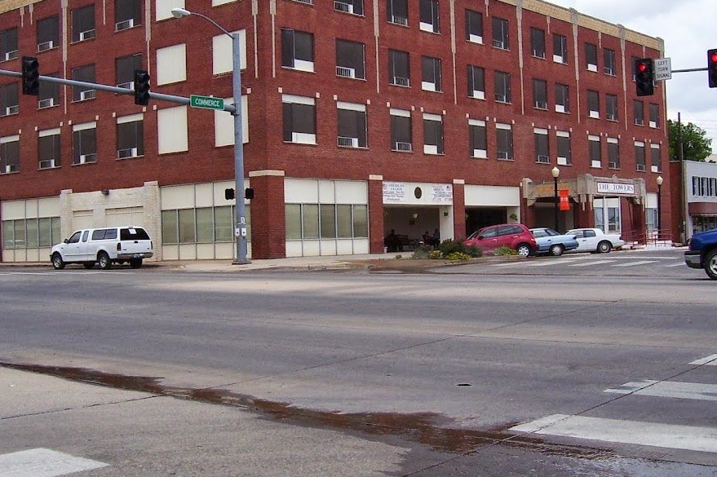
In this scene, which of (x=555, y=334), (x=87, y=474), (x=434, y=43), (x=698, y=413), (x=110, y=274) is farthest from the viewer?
(x=434, y=43)

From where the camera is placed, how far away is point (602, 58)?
6341cm

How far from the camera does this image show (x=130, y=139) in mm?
47322

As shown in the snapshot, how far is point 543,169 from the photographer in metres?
57.4

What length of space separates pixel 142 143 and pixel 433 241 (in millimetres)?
16447

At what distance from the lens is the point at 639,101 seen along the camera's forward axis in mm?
67479

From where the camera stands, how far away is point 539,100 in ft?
187

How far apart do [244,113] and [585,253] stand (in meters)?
18.2

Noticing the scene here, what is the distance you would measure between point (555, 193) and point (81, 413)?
143 feet

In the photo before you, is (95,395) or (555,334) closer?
(95,395)

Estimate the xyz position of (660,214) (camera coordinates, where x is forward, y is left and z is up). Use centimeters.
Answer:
(6829, -2279, 186)

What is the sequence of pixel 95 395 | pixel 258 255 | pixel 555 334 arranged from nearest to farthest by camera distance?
pixel 95 395
pixel 555 334
pixel 258 255

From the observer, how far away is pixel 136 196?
47.1 m

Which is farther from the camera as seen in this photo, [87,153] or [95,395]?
[87,153]

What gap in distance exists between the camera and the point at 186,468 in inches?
259

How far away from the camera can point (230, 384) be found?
405 inches

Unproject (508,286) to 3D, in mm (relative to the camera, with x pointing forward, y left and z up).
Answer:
(19650, -3248, -1038)

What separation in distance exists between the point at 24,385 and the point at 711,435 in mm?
7370

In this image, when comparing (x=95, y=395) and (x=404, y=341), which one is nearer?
(x=95, y=395)

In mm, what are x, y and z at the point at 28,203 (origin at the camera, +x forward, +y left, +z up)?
(53897, 19660, 2095)

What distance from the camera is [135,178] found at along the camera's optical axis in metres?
47.1

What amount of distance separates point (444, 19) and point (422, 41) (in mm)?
2425

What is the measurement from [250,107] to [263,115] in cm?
88
